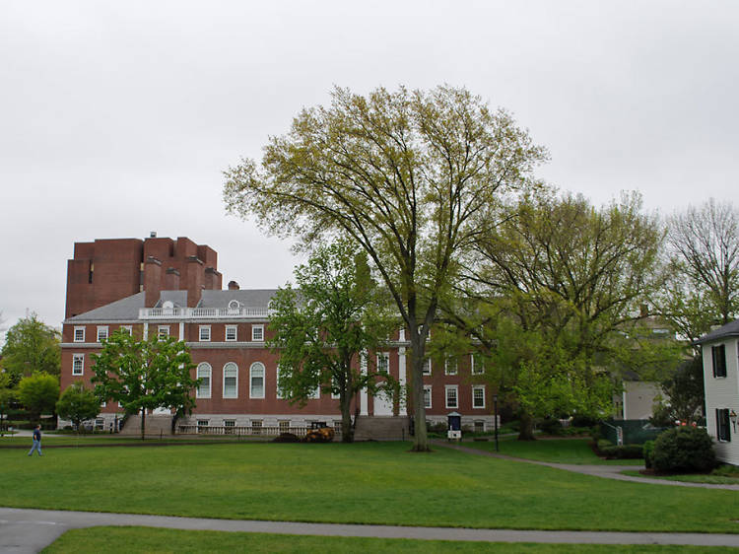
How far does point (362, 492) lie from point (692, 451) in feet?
50.6

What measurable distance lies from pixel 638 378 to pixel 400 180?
26534 mm

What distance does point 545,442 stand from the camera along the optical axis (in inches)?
1806

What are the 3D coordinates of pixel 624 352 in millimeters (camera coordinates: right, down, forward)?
(14694, 4348, 38406)

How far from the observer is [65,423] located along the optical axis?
63.1 m

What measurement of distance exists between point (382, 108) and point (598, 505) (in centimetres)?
2429

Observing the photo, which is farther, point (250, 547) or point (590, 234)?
point (590, 234)

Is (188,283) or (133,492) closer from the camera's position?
(133,492)

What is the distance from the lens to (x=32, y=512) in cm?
1642

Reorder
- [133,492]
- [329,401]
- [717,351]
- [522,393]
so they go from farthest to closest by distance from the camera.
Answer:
[329,401] > [522,393] > [717,351] > [133,492]

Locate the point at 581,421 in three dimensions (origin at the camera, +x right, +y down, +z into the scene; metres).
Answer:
(19.37, 13.17, 60.72)

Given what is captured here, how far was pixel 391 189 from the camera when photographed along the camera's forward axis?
37312 millimetres

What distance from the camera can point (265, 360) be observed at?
6172cm

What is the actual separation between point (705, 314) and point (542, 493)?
27692 mm

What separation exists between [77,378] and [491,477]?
2027 inches

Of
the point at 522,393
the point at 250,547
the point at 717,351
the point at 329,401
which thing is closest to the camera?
the point at 250,547

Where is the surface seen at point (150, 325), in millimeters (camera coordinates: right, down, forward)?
(-20942, 4659, 63594)

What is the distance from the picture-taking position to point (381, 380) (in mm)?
60094

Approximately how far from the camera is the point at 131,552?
1202 cm

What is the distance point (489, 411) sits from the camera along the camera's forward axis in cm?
6047

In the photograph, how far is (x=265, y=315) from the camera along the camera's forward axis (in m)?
62.3

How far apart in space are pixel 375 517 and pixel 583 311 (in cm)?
2870

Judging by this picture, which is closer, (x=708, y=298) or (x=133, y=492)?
(x=133, y=492)
